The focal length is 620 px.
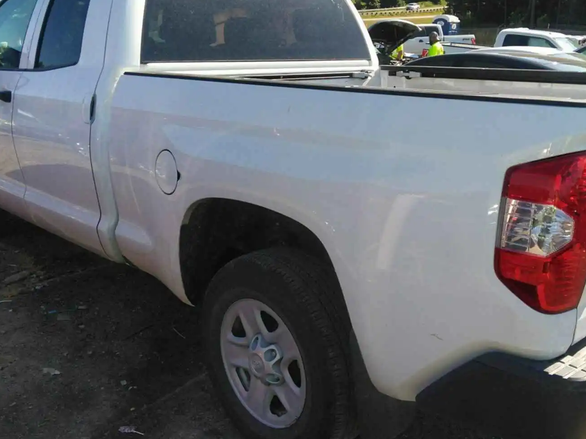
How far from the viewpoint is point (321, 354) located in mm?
2182

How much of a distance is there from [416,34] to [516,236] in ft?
16.2

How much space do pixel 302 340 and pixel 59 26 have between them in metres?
2.51

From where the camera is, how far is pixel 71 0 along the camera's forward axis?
360 cm

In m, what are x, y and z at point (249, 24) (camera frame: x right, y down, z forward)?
(-0.25, -1.14, 3.63)

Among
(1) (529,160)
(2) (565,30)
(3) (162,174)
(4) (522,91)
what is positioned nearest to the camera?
(1) (529,160)

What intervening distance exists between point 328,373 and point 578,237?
0.99 m

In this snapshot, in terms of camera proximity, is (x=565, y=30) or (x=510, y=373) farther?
(x=565, y=30)

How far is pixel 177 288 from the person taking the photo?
2938mm

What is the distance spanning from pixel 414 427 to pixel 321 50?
7.77 ft

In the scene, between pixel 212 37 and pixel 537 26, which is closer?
pixel 212 37

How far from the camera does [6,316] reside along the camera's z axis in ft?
13.2

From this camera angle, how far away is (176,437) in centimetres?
282

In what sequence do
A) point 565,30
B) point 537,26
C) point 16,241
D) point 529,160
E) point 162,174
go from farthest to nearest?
1. point 537,26
2. point 565,30
3. point 16,241
4. point 162,174
5. point 529,160

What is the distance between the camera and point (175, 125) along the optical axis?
8.66 ft

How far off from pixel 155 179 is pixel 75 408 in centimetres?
120

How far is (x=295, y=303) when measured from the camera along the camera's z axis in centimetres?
222

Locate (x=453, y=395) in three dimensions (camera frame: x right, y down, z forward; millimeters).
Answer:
(477, 522, 1803)

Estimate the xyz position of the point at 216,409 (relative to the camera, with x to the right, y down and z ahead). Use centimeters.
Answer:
(-36, 91, 301)

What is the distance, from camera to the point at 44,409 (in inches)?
120

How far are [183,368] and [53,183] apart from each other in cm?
128

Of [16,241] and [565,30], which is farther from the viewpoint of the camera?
[565,30]

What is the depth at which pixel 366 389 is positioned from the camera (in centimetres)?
220
